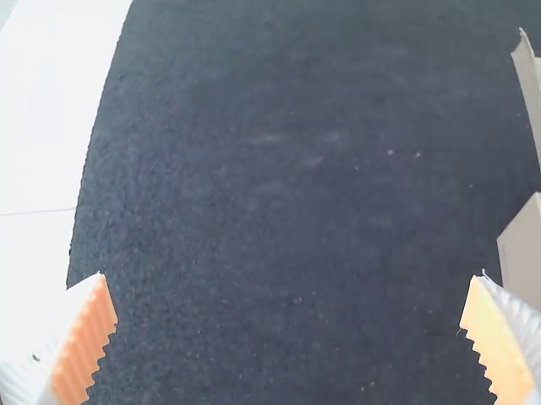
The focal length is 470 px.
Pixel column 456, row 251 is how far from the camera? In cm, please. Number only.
36.2
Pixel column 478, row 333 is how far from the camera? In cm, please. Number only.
11.6
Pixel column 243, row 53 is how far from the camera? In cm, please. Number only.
46.7
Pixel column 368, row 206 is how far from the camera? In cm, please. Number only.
38.2
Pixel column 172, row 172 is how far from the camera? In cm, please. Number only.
40.2
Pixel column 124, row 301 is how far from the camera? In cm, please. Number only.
34.9
